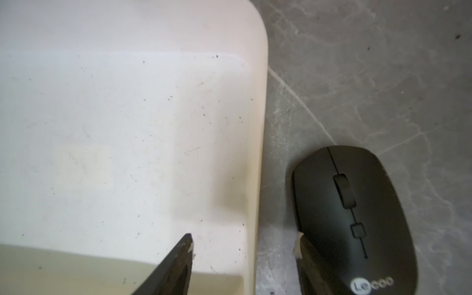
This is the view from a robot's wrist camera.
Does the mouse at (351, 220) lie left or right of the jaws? Right.
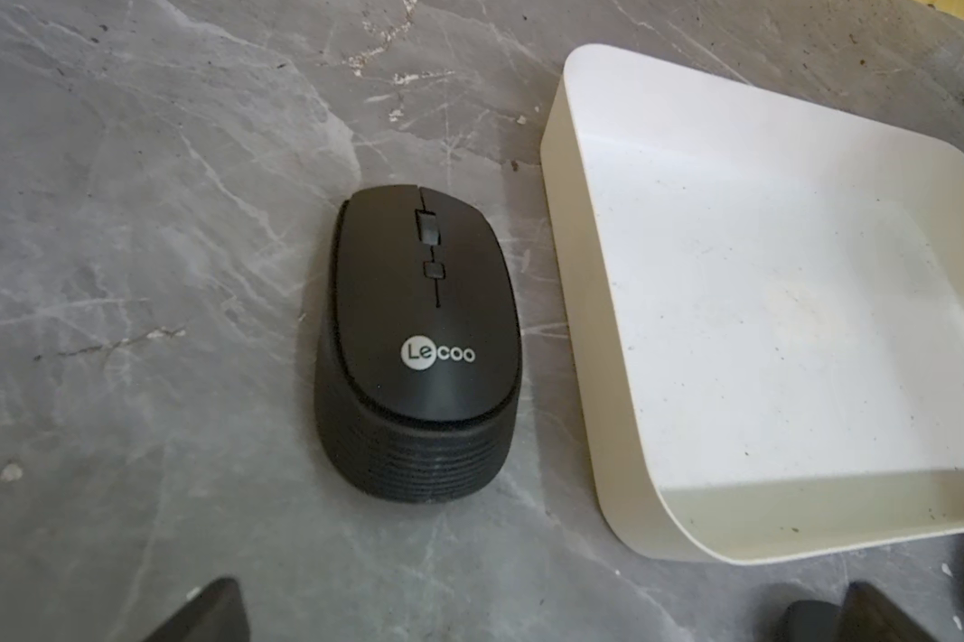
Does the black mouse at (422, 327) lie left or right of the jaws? Left.
